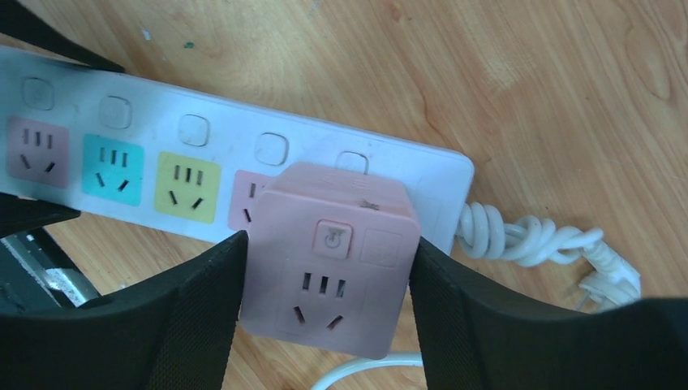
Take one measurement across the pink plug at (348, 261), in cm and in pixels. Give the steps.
Real span ~ 5.7 cm
Endpoints: (249, 242), (409, 274)
Apparent span = sqrt((409 - 249)**2 + (274 - 242)**2) = 163 px
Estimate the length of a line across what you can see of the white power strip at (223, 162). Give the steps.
Real span ~ 7.5 cm
Endpoints: (206, 239), (238, 103)
Apparent span = sqrt((238 - 206)**2 + (239 - 103)**2) = 140 px
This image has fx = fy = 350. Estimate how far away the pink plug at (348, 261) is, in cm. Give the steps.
Distance = focal length * real span / apparent span = 350 * 5.7 / 163 = 12.2 cm
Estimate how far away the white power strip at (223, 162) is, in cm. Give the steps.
Distance = focal length * real span / apparent span = 350 * 7.5 / 140 = 18.8 cm
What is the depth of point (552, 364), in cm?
5.2
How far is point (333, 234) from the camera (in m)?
0.121
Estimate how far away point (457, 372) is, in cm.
8.4
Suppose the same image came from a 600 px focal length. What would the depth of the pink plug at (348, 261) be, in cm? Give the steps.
Distance = focal length * real span / apparent span = 600 * 5.7 / 163 = 21.0 cm
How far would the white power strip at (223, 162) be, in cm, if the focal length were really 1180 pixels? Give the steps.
Distance = focal length * real span / apparent span = 1180 * 7.5 / 140 = 63.2 cm
